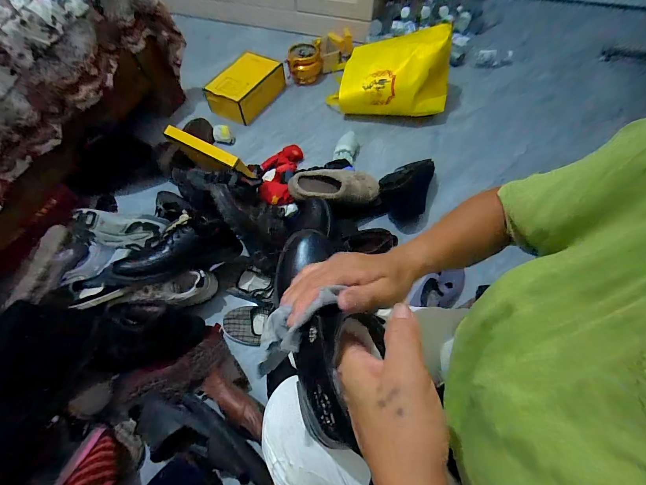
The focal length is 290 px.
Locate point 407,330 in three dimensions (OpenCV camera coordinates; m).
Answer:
(0.056, 0.058, 0.196)

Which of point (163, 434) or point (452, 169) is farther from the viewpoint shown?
point (452, 169)

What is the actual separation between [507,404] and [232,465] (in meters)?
0.545

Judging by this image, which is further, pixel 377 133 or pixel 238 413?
pixel 377 133

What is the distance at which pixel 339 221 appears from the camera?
0.855 metres

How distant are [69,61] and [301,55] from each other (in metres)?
0.726

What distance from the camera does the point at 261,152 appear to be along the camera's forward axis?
1.102 metres

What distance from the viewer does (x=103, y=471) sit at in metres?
0.551

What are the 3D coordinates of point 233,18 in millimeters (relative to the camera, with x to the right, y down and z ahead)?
(-486, -1222, 1601)

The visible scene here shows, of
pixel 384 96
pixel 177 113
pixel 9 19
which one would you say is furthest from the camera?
pixel 177 113

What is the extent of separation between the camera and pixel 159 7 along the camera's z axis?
894 mm

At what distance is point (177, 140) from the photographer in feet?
2.873

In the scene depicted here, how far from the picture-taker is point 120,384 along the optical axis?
0.639m

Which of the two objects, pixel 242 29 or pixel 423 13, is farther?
pixel 242 29

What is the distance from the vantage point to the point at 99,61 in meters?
0.864

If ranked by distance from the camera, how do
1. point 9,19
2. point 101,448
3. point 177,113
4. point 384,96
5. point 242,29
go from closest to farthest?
point 101,448, point 9,19, point 384,96, point 177,113, point 242,29

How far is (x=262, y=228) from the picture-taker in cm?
73.1

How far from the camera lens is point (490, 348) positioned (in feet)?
0.913

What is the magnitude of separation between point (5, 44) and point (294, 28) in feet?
3.825

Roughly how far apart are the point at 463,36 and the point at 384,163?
30.84 inches

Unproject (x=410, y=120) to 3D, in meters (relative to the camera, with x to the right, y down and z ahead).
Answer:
(0.318, -0.443, 1.065)

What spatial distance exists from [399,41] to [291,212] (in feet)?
2.446

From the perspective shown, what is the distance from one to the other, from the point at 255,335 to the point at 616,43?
193.6 centimetres
